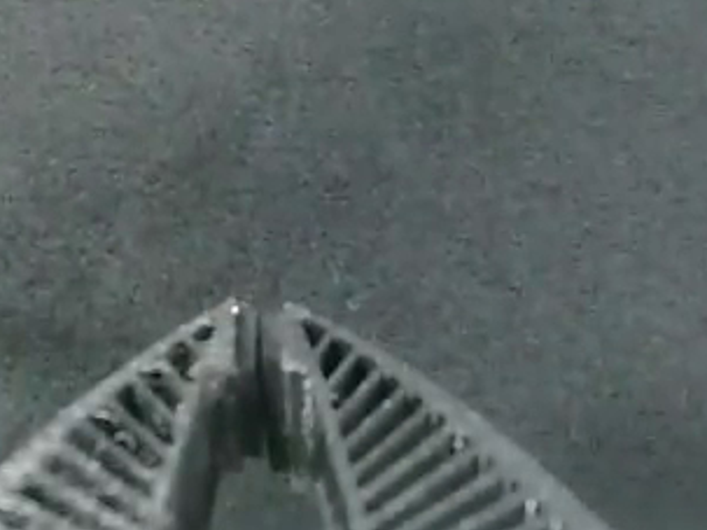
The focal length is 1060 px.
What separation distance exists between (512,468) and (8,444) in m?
0.134

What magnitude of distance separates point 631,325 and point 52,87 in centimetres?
14.5

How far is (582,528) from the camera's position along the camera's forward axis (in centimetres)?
9.6

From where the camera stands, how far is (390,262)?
0.228 meters

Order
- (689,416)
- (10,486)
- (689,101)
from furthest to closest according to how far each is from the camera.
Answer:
(689,101) > (689,416) > (10,486)

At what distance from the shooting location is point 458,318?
22.1cm

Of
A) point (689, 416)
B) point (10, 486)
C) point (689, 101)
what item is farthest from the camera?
point (689, 101)

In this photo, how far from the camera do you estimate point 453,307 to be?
223 millimetres

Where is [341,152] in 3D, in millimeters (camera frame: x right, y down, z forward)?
(-3, -26, 243)

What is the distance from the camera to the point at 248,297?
22.4 cm

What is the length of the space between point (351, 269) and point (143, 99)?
0.225 feet

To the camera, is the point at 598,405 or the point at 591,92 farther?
the point at 591,92

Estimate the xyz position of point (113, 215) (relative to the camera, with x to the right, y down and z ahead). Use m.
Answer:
(-0.053, -0.011, 0.235)

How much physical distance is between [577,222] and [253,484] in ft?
0.294

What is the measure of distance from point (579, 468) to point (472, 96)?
9.1cm

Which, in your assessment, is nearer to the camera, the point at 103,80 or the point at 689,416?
the point at 689,416

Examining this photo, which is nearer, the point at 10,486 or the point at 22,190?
the point at 10,486

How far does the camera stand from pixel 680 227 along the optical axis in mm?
232

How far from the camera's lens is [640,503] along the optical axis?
20.3cm

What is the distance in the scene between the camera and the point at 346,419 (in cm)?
11.4

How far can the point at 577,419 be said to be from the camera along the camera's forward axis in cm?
21.1

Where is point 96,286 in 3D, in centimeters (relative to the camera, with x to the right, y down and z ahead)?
(-5.5, 0.4, 22.6)

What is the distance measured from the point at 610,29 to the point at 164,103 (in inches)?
4.37
